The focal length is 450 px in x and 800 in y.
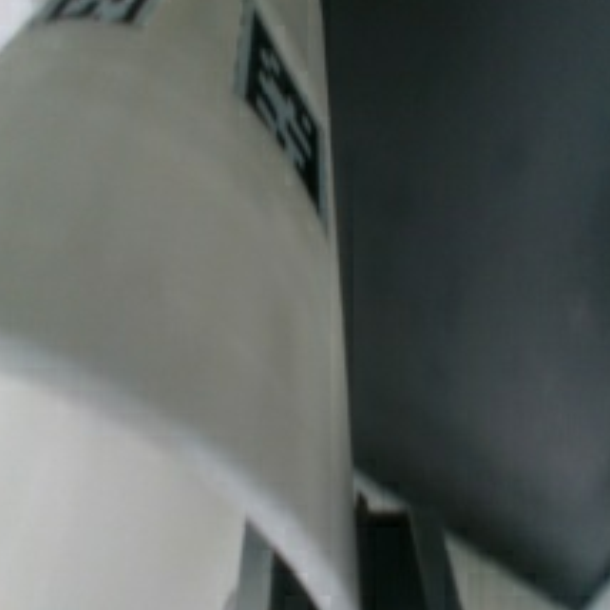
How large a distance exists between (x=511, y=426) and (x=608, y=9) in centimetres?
10.7

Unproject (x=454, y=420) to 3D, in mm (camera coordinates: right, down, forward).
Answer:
(69, 30, 206)

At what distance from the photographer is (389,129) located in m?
0.157

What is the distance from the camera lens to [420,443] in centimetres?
22.0

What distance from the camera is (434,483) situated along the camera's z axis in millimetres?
229

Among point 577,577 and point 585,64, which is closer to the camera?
point 585,64

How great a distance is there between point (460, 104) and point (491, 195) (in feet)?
0.076

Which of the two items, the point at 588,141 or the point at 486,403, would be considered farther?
the point at 486,403

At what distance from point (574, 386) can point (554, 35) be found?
8.6 centimetres

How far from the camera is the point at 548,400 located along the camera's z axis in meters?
0.185

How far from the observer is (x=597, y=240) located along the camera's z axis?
15.1 cm

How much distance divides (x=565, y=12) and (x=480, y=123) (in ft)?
0.096

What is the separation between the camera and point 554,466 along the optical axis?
0.655 feet

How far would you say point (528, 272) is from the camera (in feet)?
0.537

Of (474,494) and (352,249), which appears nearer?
(352,249)

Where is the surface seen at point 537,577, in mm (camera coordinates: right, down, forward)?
(122, 80, 236)

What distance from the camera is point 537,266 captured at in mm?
162
